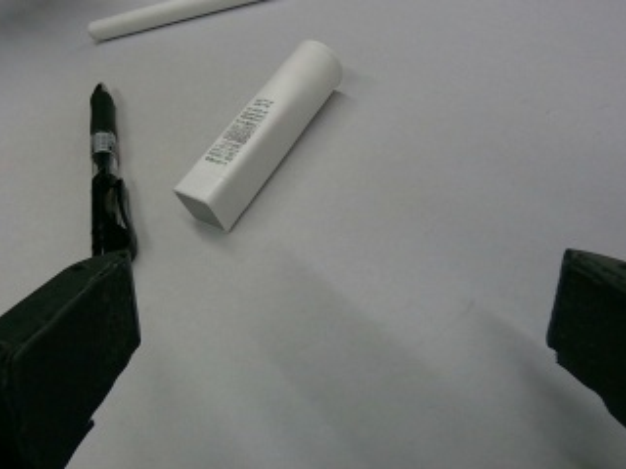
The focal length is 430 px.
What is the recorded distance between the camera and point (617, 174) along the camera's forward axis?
0.137 metres

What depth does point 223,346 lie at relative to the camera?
0.133 m

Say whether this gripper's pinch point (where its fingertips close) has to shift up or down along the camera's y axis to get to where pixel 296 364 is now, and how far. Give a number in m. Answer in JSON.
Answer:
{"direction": "down", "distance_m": 0.032}

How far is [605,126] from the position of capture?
0.150 m

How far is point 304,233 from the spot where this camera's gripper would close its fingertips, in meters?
0.041

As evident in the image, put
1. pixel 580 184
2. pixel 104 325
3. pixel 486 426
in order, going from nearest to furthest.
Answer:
pixel 104 325 → pixel 486 426 → pixel 580 184

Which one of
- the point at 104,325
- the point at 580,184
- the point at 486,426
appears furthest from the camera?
the point at 580,184

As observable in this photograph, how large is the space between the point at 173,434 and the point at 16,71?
30.3cm

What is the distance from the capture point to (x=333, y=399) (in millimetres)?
116

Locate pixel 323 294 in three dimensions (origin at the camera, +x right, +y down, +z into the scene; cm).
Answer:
(0.3, 1.9, 13.6)

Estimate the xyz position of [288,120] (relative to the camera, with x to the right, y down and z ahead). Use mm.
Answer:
(-10, -45, 167)

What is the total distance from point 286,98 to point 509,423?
0.131 metres

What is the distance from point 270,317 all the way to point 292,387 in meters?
0.024

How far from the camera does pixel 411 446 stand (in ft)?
0.346

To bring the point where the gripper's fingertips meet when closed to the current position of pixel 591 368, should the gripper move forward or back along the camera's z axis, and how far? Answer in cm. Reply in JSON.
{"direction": "back", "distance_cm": 3.4}

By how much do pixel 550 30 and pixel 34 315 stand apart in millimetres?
217

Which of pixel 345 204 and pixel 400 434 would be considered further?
pixel 345 204

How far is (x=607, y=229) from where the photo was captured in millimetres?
127

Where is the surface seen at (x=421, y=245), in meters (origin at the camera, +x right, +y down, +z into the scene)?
(0.035, 0.003, 0.138)

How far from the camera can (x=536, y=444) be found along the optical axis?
0.328 feet

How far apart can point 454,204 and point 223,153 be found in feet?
0.276

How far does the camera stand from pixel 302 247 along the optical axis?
14.9 centimetres

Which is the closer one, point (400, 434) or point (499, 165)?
point (400, 434)

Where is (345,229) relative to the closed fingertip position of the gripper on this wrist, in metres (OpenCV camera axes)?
(0.005, -0.008, 0.036)

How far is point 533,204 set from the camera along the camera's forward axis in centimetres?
13.8

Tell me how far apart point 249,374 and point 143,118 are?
15.7 cm

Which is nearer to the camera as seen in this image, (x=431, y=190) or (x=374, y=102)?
(x=431, y=190)
